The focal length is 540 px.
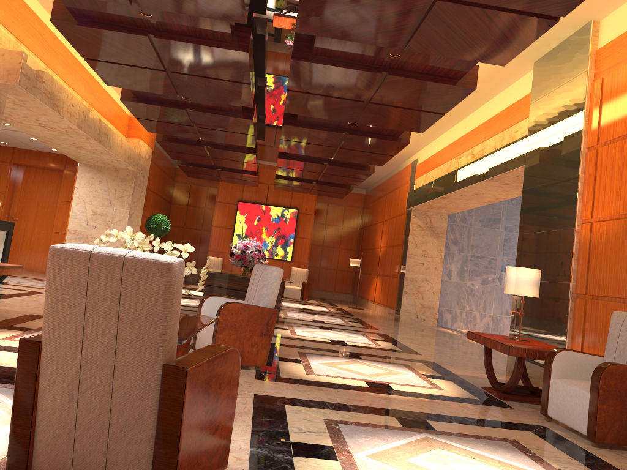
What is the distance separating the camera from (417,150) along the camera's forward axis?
13287mm

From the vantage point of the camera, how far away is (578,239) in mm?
5895

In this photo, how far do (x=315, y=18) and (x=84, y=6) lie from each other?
2497mm

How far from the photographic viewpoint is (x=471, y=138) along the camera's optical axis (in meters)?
9.74

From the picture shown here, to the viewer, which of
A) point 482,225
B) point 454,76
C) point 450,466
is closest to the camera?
point 450,466

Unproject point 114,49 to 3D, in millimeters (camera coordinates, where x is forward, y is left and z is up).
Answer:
(6517, 2394, 1964)

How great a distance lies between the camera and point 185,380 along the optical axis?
1.96 meters

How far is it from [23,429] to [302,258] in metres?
15.5

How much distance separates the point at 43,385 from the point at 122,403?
0.36 m

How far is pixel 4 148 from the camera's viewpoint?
1374 cm

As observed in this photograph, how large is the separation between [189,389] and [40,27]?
7.43 meters

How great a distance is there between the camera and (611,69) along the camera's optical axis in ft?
19.0

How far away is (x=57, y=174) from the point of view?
14.2 metres

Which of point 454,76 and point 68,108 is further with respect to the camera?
point 68,108

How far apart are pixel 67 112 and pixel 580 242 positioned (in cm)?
725

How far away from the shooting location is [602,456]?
360cm

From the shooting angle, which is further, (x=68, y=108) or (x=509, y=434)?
(x=68, y=108)

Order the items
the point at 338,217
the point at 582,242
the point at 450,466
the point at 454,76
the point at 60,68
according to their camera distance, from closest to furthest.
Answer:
the point at 450,466
the point at 582,242
the point at 454,76
the point at 60,68
the point at 338,217

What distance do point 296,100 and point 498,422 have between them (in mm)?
4935

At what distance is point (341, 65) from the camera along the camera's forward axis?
6147 millimetres

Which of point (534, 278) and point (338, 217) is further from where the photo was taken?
point (338, 217)

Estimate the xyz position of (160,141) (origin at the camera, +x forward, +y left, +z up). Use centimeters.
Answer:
(1163, 329, 155)

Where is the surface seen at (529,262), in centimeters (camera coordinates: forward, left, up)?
(680, -271, -61)
